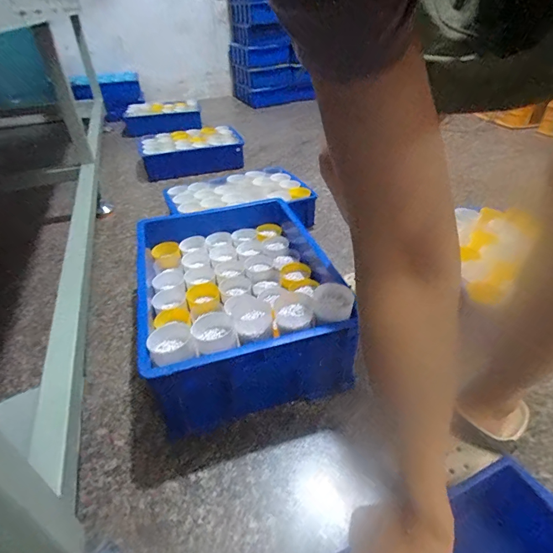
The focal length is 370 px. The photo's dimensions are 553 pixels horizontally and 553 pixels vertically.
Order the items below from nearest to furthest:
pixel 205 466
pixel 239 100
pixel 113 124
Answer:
pixel 205 466 → pixel 113 124 → pixel 239 100

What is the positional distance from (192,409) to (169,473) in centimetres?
10.0

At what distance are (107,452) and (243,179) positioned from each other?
81.2 cm

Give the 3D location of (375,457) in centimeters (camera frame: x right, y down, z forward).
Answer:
(14.7, 26.7, 54.9)

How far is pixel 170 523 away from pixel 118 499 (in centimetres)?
8.8

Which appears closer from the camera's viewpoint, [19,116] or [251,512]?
[251,512]

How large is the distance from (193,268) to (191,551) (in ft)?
1.628

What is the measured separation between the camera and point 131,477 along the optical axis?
21.77 inches

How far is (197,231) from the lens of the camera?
883 millimetres

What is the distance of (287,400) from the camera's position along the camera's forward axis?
644 millimetres

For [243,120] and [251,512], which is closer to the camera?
[251,512]

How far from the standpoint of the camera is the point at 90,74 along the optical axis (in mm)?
1751

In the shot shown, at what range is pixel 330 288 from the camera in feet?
1.970

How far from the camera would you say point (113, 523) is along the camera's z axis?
50.3 cm

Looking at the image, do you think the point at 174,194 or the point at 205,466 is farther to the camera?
the point at 174,194

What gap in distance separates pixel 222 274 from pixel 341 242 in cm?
38.4

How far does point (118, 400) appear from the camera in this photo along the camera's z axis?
0.662 metres

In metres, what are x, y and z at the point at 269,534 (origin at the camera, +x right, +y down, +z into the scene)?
(-0.010, 0.338, 0.487)

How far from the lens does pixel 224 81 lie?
2.249 m

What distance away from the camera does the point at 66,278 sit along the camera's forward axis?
0.692 metres

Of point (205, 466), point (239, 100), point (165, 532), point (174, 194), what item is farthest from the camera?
point (239, 100)

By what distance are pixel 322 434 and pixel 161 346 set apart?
28.8 cm

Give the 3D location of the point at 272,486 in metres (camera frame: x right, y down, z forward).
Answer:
(-0.006, 0.303, 0.536)
